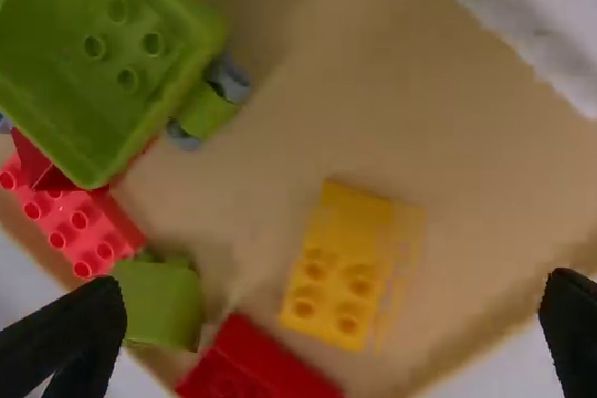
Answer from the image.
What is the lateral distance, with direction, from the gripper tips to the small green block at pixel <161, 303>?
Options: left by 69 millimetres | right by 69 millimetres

left by 69 millimetres

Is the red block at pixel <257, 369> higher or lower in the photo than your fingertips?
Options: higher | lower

lower

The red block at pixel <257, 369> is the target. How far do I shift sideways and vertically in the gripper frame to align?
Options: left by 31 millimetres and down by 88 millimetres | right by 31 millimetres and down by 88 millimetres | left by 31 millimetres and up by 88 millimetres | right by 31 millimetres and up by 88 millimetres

left by 31 millimetres and down by 88 millimetres

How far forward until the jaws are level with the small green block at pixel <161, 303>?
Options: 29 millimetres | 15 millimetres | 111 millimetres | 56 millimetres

56 millimetres

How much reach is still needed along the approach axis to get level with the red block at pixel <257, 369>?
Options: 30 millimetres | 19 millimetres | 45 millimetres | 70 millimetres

45 millimetres

